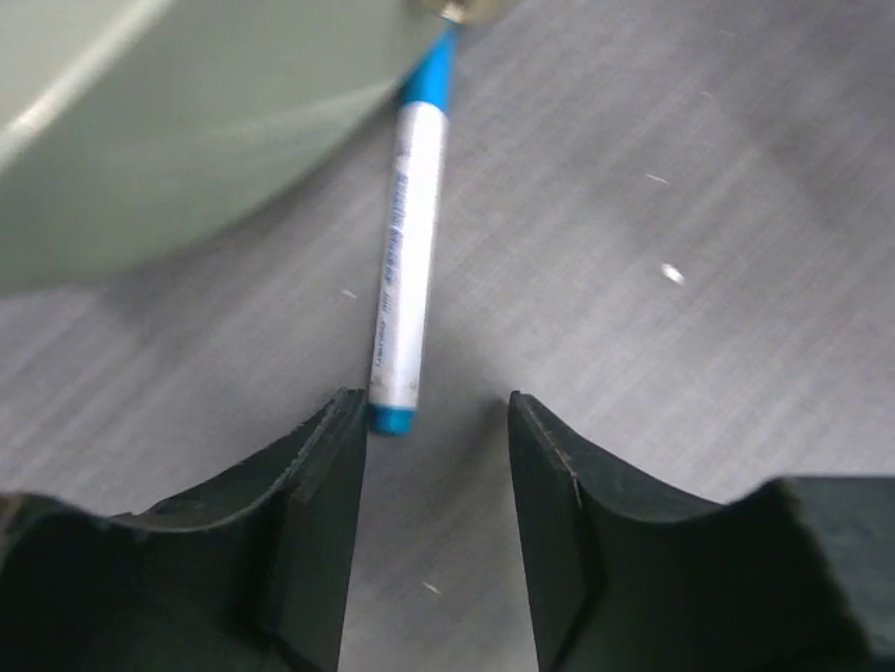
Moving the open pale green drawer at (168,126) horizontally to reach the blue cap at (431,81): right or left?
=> Right.
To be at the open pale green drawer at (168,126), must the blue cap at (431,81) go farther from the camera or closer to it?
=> Closer.
